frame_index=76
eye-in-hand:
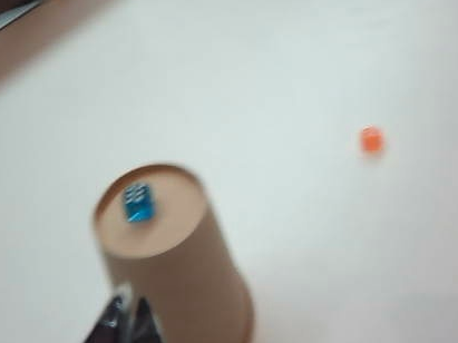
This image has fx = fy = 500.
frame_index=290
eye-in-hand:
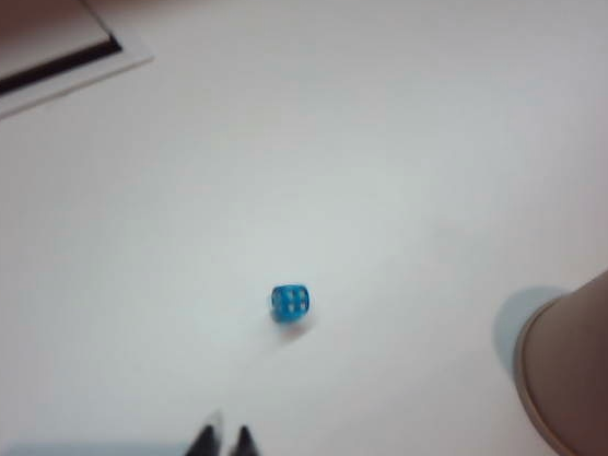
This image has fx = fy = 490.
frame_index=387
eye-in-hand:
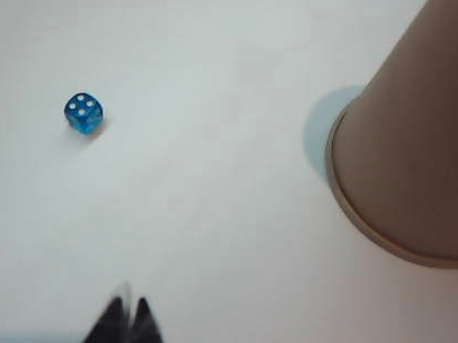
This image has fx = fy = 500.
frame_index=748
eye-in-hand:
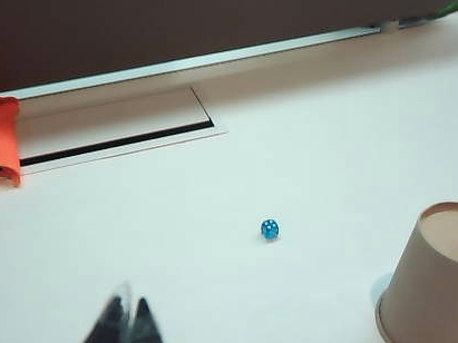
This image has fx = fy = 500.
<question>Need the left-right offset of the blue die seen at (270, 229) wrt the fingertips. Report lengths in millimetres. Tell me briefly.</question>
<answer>86 millimetres right or so.</answer>
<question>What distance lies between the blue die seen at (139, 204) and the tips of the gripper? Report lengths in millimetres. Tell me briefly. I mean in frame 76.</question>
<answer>Close to 127 millimetres.</answer>
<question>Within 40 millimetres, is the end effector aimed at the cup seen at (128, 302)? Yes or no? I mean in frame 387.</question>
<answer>No</answer>
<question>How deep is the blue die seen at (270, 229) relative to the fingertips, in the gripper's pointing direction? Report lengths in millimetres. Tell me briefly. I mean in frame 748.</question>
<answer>The blue die seen at (270, 229) is 263 millimetres ahead.</answer>
